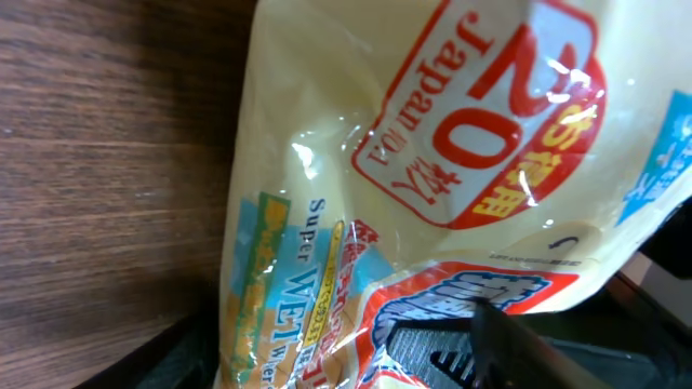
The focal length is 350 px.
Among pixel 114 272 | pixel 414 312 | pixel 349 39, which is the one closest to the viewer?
pixel 349 39

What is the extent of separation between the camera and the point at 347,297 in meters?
0.084

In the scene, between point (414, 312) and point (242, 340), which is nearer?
point (242, 340)

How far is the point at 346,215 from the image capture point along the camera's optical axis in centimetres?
6.8

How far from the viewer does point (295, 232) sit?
65 mm

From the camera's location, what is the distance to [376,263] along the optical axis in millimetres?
78

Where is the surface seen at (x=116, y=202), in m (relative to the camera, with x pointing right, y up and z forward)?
(-0.043, -0.001, 0.065)

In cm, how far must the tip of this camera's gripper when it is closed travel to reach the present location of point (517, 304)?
4.8

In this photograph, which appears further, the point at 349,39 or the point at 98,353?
the point at 98,353

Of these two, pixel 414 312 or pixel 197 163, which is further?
pixel 414 312

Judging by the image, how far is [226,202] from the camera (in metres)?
0.079

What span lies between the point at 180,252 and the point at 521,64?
77mm

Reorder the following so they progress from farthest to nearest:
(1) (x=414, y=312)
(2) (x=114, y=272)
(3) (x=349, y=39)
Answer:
(1) (x=414, y=312)
(2) (x=114, y=272)
(3) (x=349, y=39)

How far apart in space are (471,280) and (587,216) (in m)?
0.028

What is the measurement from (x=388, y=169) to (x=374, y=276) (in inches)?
1.17

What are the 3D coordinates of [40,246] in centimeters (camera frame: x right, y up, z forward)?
(-5.5, -0.9, 6.2)

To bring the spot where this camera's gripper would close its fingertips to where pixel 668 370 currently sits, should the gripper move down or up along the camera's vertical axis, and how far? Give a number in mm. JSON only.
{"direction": "down", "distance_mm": 18}

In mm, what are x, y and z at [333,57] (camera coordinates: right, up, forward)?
(-2, 21, 54)

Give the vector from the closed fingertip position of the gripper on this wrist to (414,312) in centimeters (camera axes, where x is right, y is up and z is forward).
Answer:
(2.1, 0.0, 0.6)

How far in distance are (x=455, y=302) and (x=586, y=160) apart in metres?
0.049

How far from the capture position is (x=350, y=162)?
0.201ft

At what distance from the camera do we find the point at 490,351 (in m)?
0.082

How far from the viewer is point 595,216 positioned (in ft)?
0.242

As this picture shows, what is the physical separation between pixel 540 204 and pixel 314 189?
0.045 meters

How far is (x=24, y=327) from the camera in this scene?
0.069 metres

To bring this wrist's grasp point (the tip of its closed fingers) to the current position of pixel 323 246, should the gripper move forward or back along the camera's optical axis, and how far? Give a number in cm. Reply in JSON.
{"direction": "back", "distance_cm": 2.5}

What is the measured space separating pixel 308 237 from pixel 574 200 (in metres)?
0.054
